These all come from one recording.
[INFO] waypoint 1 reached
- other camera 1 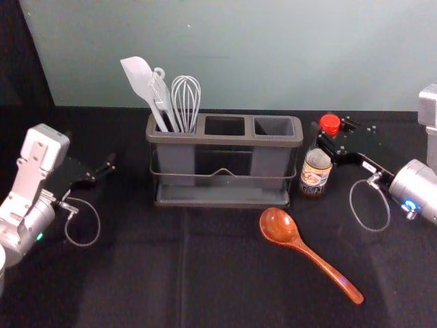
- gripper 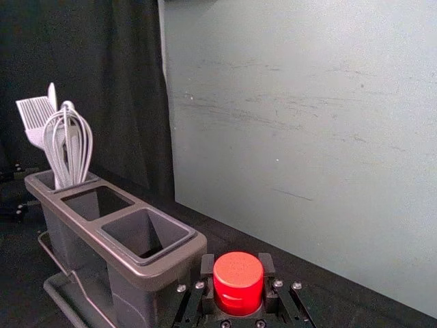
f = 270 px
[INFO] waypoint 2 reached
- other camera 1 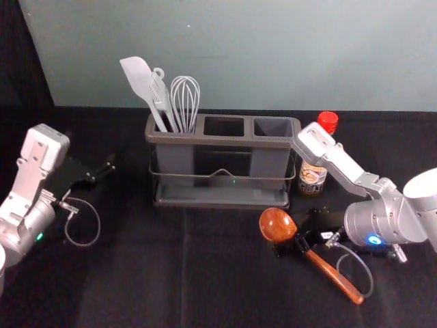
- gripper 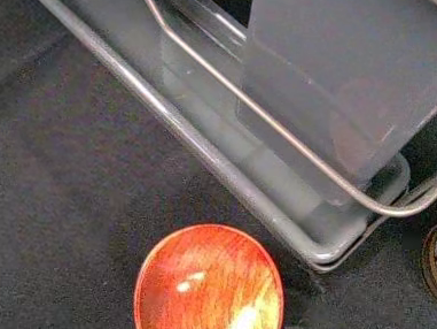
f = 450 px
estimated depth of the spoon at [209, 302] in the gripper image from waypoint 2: 19.1 centimetres
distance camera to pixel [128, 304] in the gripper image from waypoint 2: 20.2 centimetres
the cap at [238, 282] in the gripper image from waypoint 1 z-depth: 13.1 centimetres
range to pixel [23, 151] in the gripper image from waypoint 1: 76.6 centimetres
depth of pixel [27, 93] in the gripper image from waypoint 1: 72.5 centimetres
